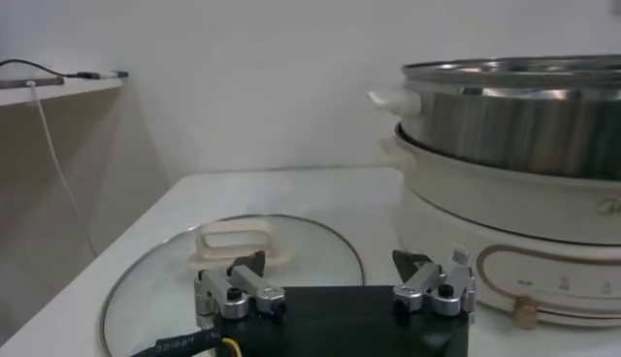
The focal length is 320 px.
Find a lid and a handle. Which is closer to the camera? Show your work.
Lid: pixel (311, 257), depth: about 39.9 cm
Handle: pixel (400, 101), depth: about 31.2 cm
Comparison: 31.2 < 39.9
Closer to the camera: handle
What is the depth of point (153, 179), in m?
0.722
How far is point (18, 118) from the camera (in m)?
0.667
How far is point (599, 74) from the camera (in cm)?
20.3
